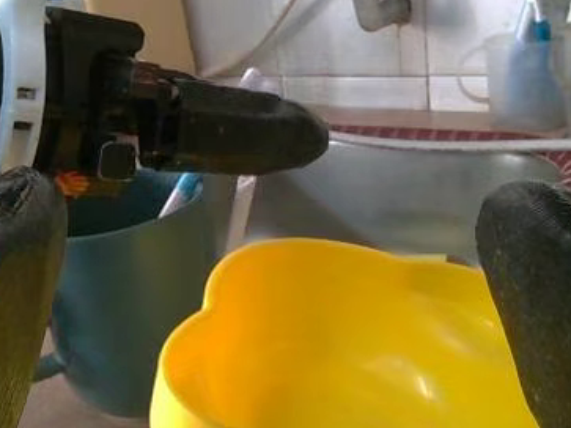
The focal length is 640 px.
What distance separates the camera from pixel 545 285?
0.269 feet

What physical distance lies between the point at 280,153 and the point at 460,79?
0.48 m

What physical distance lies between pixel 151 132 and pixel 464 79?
520 millimetres

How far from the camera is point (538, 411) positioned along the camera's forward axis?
0.09 m

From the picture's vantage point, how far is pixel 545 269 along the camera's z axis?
8.2 centimetres

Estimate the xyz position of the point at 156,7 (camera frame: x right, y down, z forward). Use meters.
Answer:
(-0.157, -0.252, 0.742)

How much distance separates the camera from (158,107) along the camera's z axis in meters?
0.19

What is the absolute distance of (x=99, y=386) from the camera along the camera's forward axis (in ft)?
0.84

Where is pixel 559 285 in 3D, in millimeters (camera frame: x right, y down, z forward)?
(32, 8, 78)

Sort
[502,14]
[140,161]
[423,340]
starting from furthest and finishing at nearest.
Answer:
1. [502,14]
2. [423,340]
3. [140,161]

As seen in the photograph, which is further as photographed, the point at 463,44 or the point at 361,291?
the point at 463,44

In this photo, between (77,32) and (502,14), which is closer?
(77,32)

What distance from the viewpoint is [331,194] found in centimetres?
68.8

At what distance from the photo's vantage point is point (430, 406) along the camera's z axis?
0.705 ft

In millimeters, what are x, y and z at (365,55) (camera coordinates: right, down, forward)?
(88, -177, 701)

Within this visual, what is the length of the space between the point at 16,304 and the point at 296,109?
6.49 inches

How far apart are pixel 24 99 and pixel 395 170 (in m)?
0.50

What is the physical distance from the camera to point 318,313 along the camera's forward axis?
23.2cm

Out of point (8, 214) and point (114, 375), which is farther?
point (114, 375)

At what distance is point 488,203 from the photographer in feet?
0.32

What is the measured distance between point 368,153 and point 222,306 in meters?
0.46

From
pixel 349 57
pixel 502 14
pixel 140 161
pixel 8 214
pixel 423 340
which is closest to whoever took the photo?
pixel 8 214

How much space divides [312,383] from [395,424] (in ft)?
0.10
